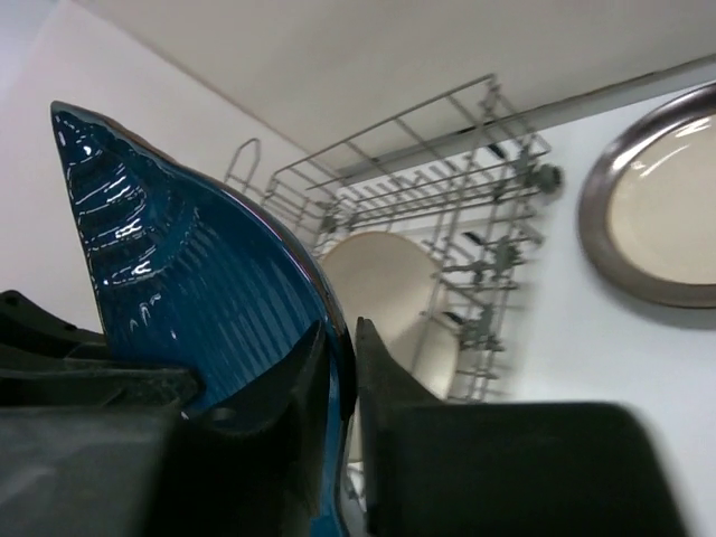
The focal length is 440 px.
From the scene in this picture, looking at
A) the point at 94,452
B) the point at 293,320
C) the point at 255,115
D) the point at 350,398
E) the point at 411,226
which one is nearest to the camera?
the point at 94,452

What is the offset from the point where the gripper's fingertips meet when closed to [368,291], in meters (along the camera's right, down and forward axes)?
(0.013, -0.001, 0.264)

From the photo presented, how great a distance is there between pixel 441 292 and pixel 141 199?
305mm

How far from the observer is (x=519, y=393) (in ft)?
1.48

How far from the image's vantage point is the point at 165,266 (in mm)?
199

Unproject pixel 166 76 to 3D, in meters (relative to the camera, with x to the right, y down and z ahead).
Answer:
(-0.346, -0.348, 0.782)

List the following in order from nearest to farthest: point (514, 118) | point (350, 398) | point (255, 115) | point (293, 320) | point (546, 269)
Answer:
point (350, 398) → point (293, 320) → point (546, 269) → point (514, 118) → point (255, 115)

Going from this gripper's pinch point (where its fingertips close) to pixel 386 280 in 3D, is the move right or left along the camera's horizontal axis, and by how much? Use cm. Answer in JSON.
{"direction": "right", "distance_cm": 3.0}

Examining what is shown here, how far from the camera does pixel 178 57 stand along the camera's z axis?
2.502 ft

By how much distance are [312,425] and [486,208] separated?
526mm

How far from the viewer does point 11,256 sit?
0.66 metres

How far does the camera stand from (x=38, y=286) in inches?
26.76

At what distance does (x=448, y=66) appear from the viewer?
22.65 inches

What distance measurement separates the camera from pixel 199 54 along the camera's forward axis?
0.73 metres

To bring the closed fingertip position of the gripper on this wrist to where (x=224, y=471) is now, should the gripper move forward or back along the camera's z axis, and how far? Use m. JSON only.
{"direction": "back", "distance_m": 0.102}

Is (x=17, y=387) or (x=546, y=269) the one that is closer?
(x=17, y=387)

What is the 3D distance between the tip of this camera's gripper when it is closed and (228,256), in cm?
6.5

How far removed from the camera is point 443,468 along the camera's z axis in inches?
1.21

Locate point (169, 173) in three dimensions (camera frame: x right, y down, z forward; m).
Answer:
(-0.080, -0.041, 0.184)

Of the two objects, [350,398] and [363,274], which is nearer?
[350,398]

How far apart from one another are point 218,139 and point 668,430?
0.81 meters

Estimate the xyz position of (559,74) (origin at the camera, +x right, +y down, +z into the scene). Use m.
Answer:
(0.240, -0.237, 0.526)

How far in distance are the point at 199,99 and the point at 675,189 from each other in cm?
75.9

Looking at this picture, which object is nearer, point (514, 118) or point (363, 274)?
point (363, 274)

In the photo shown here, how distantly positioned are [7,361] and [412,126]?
63.3 centimetres

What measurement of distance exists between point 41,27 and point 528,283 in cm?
80.9

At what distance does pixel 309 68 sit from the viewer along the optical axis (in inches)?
26.56
